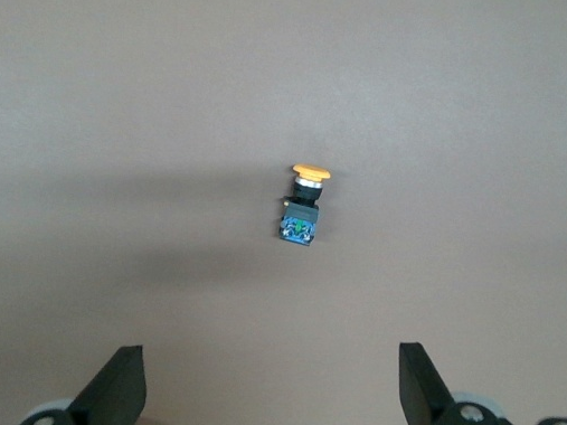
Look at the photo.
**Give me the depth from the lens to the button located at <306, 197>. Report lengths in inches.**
17.1 in

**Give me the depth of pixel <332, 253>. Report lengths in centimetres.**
46.9 cm

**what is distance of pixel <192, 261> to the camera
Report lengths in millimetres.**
473 mm

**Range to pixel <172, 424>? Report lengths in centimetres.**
50.3 cm

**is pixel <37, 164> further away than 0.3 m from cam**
Yes

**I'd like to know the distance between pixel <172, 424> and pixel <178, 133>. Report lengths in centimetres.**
32.7 cm

